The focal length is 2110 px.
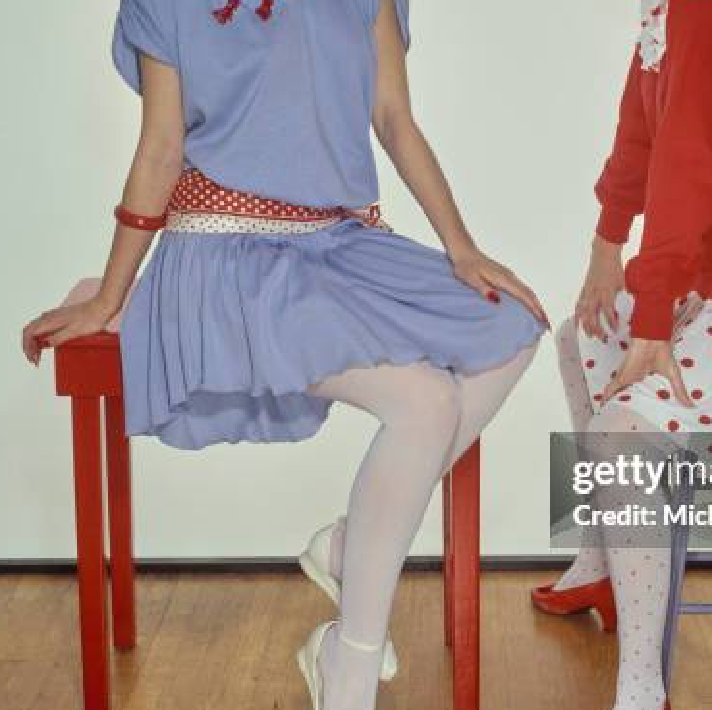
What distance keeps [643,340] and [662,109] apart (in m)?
0.33

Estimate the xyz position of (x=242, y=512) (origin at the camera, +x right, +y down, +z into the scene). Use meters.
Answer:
(-0.22, 0.30, 4.04)

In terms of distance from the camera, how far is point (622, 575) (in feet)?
9.94

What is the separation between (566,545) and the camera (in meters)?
3.95

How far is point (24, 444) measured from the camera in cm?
413

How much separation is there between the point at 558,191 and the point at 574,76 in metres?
0.22

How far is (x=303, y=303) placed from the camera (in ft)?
9.67

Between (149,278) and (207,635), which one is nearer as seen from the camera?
(149,278)

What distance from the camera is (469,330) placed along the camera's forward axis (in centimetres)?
303

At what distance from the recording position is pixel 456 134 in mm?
4036

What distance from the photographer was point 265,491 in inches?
161

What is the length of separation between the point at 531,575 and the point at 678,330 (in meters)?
0.94

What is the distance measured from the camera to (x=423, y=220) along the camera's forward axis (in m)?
4.11

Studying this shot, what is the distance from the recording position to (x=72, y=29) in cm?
399

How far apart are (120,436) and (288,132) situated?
0.65 metres

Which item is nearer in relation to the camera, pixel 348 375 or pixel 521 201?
pixel 348 375

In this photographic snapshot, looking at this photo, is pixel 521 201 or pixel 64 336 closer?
pixel 64 336

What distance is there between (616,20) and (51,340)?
4.80ft

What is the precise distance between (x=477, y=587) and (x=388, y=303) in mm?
451

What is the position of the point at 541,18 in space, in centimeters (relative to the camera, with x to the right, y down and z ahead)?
(35, -64, 399)

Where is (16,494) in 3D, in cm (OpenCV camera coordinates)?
(-65, 27, 409)
